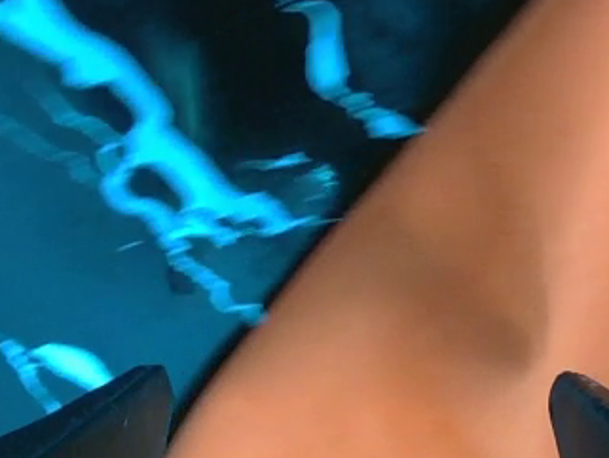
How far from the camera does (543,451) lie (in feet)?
0.572

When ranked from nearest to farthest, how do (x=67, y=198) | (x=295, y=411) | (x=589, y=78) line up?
(x=589, y=78) → (x=67, y=198) → (x=295, y=411)

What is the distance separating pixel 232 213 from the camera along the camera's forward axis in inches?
5.87

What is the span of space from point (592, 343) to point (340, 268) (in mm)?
58

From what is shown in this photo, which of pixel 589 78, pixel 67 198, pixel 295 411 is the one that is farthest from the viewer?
pixel 295 411

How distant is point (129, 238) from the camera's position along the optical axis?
0.153 meters

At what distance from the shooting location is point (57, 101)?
0.137 metres

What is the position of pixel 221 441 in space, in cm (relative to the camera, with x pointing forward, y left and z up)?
(17.6, 2.0, -5.1)

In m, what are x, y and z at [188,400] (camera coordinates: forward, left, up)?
(0.179, 0.028, -0.041)

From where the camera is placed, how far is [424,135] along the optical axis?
13.7 centimetres

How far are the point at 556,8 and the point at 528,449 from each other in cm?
10.5

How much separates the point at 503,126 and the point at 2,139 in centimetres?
9.1

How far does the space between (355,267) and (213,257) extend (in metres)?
0.029

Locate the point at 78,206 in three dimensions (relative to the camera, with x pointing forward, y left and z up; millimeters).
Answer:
(149, 44, 4)

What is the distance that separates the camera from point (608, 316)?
0.153 meters

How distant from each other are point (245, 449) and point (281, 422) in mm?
12

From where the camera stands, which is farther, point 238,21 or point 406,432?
point 406,432

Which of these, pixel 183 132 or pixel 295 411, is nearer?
pixel 183 132

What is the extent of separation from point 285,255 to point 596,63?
0.070 meters

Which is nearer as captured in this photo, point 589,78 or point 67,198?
point 589,78

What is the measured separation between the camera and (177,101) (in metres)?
0.136

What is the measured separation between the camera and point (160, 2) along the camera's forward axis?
126mm

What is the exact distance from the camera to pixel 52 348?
170 mm
